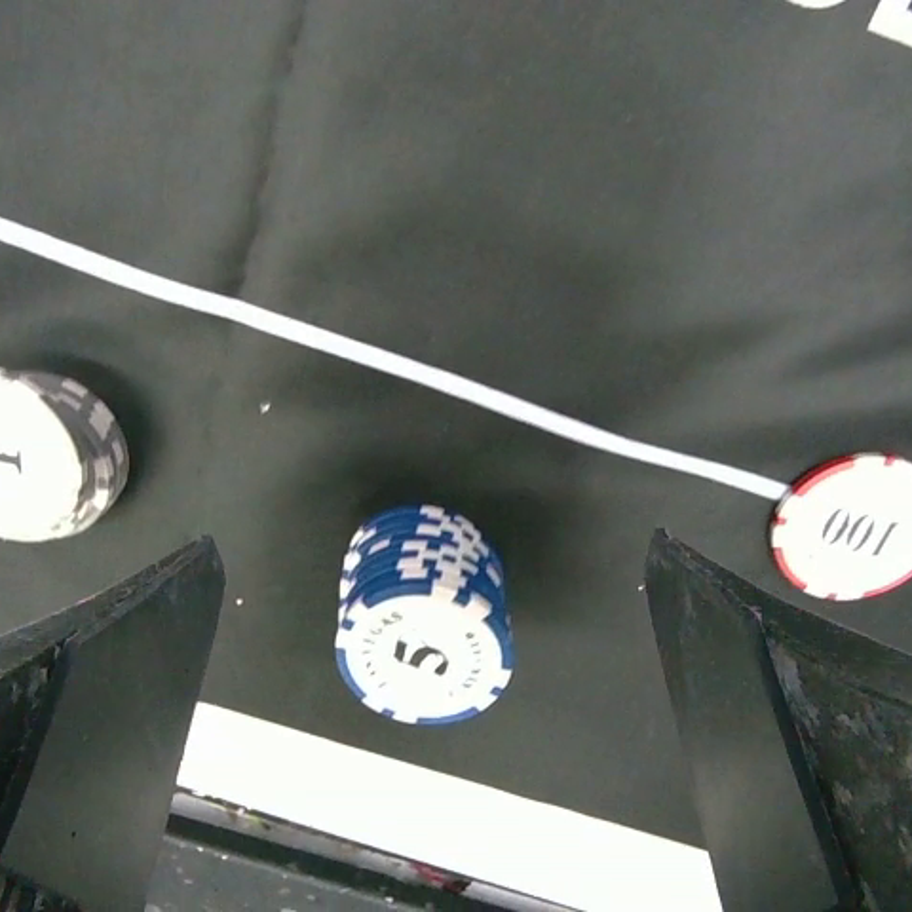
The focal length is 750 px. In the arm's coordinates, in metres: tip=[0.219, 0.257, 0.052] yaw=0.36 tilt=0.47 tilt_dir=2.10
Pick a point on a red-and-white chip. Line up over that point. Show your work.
Red-and-white chip: pixel (857, 523)
Spot straight below the gripper: (451, 476)
Error right in the picture ≈ 0.098 m
Error up in the picture ≈ -0.009 m
Picture right, in the arm's axes = (cos(yaw), sin(yaw)) = (cos(0.36), sin(0.36)) = (0.936, 0.352)
Picture up, in the arm's axes = (-sin(yaw), cos(yaw)) = (-0.352, 0.936)
Move = error right × picture right + error up × picture up = 0.098 × (0.936, 0.352) + (-0.009) × (-0.352, 0.936) = (0.095, 0.026) m
Goal = tip + move = (0.219, 0.257) + (0.095, 0.026) = (0.314, 0.283) m
Length of the move = √(0.095² + 0.026²) = 0.098 m
Lined up before the move (within 0.02 m)? 0.098 ≥ 0.02, so no
